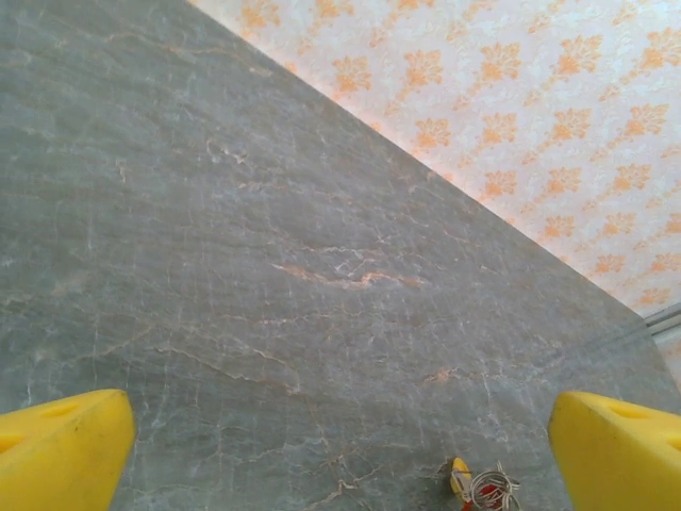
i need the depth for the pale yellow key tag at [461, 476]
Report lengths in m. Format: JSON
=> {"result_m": 0.327}
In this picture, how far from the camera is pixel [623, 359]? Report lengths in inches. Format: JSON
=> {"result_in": 25.3}
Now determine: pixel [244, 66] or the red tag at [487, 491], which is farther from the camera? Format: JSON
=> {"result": "pixel [244, 66]"}
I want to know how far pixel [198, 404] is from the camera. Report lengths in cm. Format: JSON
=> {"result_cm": 24.9}
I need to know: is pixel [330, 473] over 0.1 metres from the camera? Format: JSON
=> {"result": true}
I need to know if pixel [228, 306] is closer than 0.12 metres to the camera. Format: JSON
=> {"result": false}
